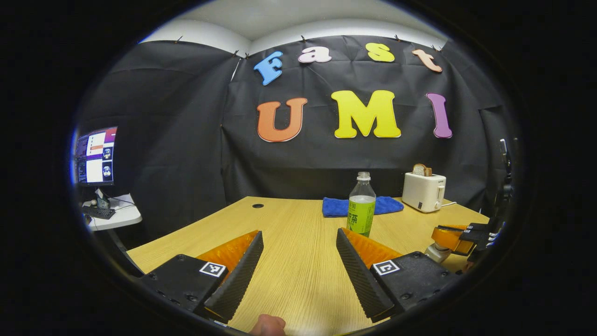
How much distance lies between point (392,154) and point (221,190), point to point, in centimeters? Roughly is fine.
92 cm.

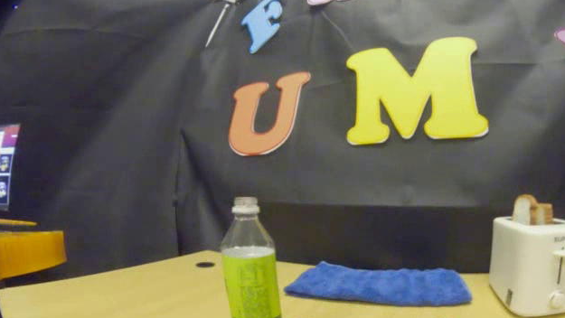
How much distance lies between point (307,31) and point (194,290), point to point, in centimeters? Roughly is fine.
95 cm.

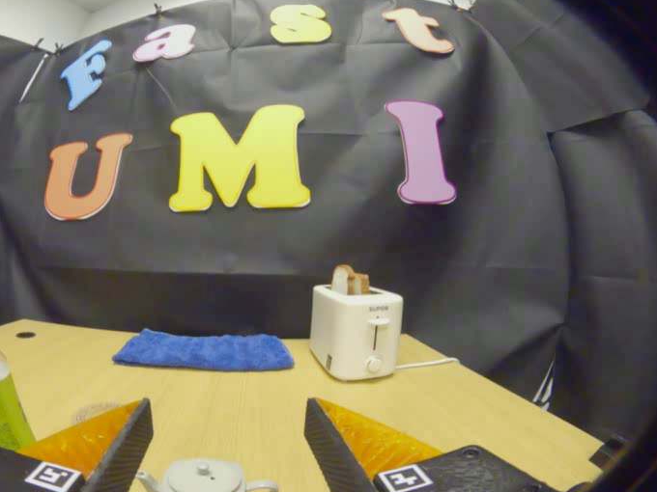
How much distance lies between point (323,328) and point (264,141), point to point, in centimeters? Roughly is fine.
53 cm.

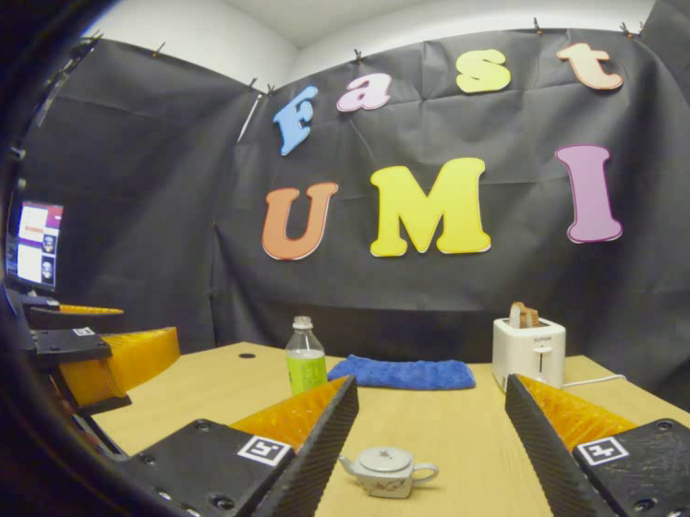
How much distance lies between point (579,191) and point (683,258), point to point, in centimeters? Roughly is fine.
37 cm.

